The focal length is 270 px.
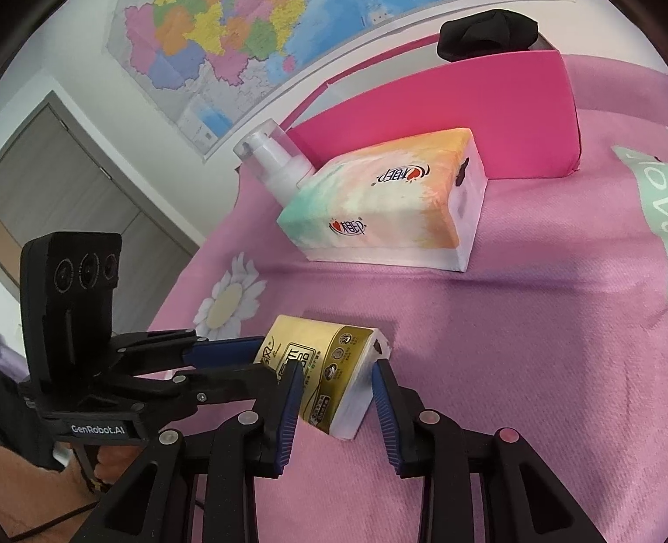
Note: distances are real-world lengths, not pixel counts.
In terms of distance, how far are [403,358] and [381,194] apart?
0.082 metres

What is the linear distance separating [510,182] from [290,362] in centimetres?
18.0

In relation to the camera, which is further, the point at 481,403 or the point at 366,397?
the point at 366,397

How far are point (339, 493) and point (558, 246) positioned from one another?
0.546 feet

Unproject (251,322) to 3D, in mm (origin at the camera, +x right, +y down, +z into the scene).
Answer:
(-75, 45, 232)

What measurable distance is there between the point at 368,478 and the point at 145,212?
5.147 ft

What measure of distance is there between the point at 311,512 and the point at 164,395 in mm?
92

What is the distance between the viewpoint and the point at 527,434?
6.9 centimetres

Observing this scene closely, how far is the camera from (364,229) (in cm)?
14.7

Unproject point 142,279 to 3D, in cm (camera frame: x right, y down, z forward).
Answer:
(-103.6, 2.0, 118.9)

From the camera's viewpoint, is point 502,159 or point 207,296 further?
point 207,296

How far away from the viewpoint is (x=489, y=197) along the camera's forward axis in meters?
0.156

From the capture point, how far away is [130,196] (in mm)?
1114

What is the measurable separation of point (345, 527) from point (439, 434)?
76mm

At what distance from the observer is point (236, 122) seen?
1.758 feet

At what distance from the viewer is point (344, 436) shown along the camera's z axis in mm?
107

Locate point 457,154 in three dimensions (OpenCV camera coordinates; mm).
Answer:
(65, -64, 124)

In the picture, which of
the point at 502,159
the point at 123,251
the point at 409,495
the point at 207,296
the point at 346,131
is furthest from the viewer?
the point at 123,251

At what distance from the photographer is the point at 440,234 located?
118 millimetres

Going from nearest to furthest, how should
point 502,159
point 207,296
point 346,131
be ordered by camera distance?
1. point 502,159
2. point 346,131
3. point 207,296

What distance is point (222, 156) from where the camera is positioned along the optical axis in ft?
2.252

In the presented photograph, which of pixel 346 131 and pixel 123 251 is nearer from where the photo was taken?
pixel 346 131

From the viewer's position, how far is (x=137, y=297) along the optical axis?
116.4cm
